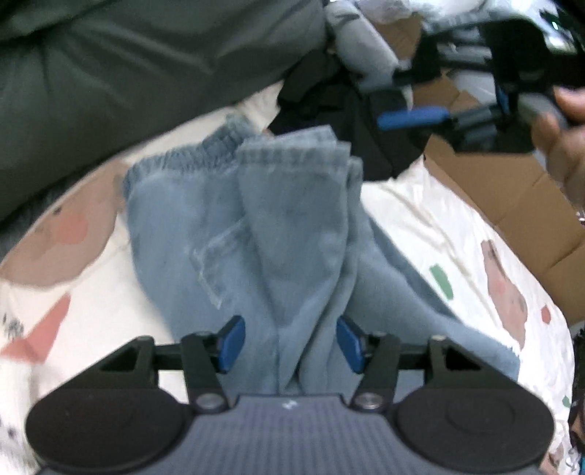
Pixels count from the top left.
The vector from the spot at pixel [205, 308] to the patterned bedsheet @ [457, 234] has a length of 18.9 inches.
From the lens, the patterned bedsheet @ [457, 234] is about 18.1 inches away.
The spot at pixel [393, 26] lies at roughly 18.8 inches from the camera.
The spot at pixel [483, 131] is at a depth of 5.8 inches.
